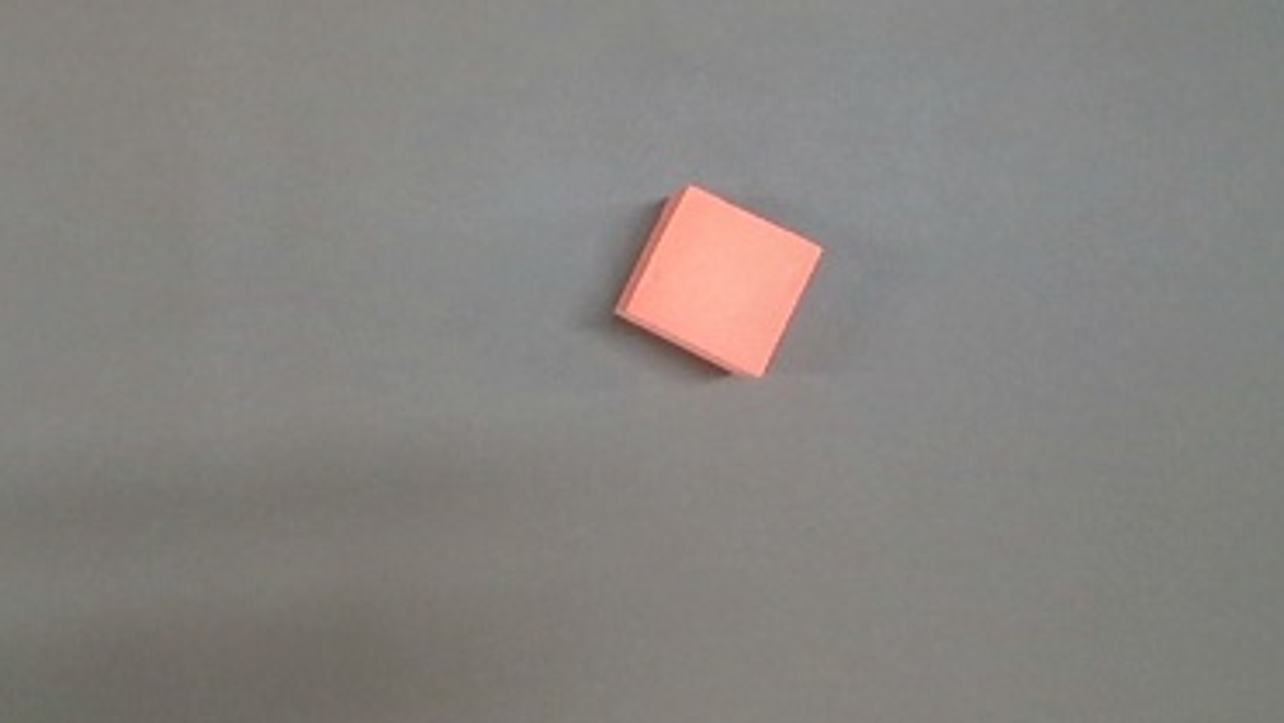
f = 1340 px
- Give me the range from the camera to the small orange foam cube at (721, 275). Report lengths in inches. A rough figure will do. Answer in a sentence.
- The small orange foam cube at (721, 275) has a depth from the camera of 22 in.
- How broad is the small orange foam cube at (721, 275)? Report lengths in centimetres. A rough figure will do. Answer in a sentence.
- The span of the small orange foam cube at (721, 275) from edge to edge is 7 cm.
